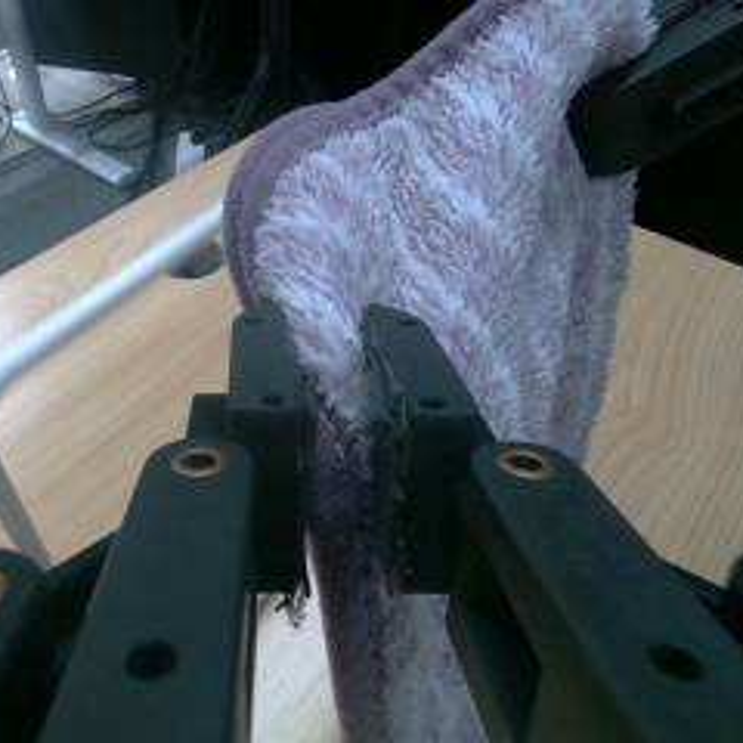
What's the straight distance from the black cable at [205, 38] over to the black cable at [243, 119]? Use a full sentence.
A string stretched from the black cable at [205, 38] to the black cable at [243, 119] would measure 34.8 centimetres.
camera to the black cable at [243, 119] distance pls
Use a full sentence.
The camera sees the black cable at [243, 119] at a depth of 152.5 centimetres.
